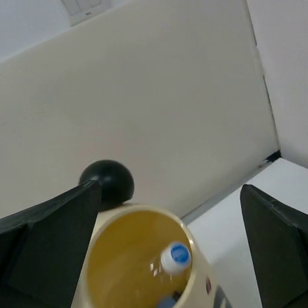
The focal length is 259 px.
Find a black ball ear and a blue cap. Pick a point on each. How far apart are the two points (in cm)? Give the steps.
Black ball ear: pixel (106, 185), depth ≈ 31.3 cm
Blue cap: pixel (179, 255), depth ≈ 29.4 cm
Gap in the image plane ≈ 12.0 cm
Depth gap = 31.3 - 29.4 = 1.9 cm
Straight-line distance = √(gap in the image plane² + depth gap²) = √(12.0² + 1.9²) = 12.1 cm
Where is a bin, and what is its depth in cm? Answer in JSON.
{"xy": [110, 275], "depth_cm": 30.1}
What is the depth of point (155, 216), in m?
0.336
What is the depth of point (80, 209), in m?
0.122
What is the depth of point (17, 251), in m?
0.076
